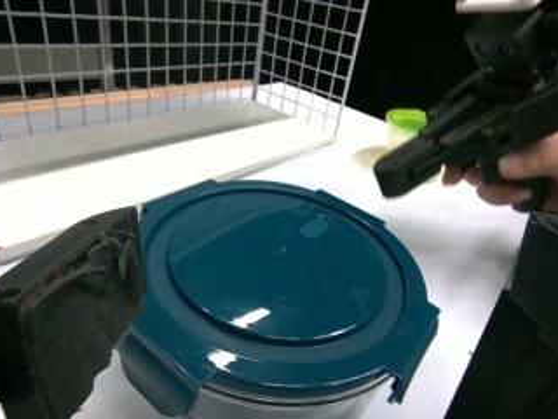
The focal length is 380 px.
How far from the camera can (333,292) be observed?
16.9 cm

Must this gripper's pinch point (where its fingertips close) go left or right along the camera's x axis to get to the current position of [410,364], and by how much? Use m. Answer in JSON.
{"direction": "right", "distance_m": 0.037}

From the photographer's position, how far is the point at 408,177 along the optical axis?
23.5 centimetres

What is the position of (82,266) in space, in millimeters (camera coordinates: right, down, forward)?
(-35, 10, 68)

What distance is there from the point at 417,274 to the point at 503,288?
167 mm

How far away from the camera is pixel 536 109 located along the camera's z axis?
0.701 ft

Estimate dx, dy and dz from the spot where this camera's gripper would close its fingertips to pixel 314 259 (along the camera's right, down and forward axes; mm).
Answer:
(4, 17, 73)

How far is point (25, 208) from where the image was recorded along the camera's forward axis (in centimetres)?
27.5

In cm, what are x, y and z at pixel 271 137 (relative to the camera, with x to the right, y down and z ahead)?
(-0.9, -8.8, 46.4)

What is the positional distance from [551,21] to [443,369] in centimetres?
20.5

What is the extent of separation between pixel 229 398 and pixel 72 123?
0.397 meters

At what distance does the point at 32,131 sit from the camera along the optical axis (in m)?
0.378

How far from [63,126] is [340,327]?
1.297ft

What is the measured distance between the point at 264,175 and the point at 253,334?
0.276 meters

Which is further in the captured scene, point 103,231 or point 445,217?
point 445,217

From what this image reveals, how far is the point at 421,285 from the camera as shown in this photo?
0.604 feet

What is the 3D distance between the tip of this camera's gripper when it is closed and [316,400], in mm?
63

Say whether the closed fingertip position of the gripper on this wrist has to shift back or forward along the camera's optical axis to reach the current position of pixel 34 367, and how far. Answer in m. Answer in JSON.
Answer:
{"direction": "back", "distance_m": 0.056}

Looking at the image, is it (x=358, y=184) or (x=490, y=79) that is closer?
(x=490, y=79)

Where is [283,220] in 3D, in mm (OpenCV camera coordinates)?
(3, 6, 210)

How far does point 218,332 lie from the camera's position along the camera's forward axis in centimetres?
14.3

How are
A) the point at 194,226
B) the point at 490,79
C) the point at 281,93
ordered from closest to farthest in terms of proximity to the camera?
1. the point at 194,226
2. the point at 490,79
3. the point at 281,93

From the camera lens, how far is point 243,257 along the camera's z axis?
0.586 ft

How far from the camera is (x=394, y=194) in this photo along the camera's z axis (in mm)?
242

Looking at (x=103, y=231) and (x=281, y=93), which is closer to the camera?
(x=103, y=231)

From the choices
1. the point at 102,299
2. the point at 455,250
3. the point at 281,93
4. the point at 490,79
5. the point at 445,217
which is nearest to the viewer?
the point at 102,299

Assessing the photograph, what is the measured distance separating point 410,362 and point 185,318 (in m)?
0.089
